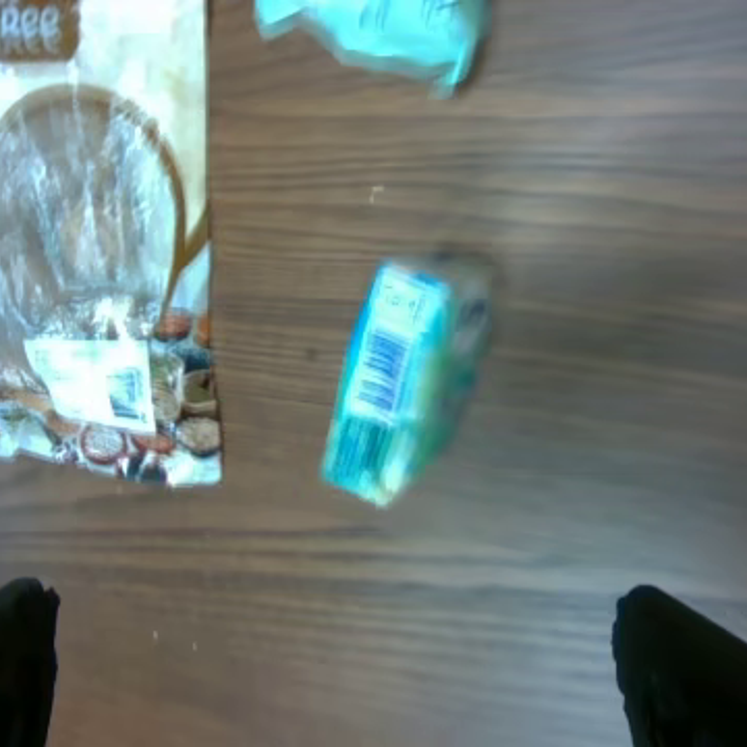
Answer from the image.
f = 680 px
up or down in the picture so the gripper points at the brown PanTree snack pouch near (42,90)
up
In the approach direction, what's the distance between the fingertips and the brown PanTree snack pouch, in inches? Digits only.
8
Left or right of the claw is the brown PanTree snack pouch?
left
